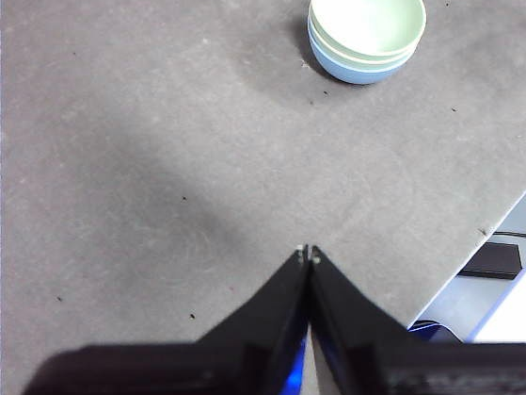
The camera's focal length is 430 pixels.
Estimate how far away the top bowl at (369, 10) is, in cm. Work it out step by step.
Physical size ≈ 13.7 cm
Edges: (311, 9), (424, 9)
Apparent size = 424 - 311 = 113 px
Depth = focal length × physical size / apparent size = 430 × 13.7 / 113 = 52.1 cm
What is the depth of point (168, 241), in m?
0.439
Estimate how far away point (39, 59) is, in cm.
51.9
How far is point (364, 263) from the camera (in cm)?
45.2
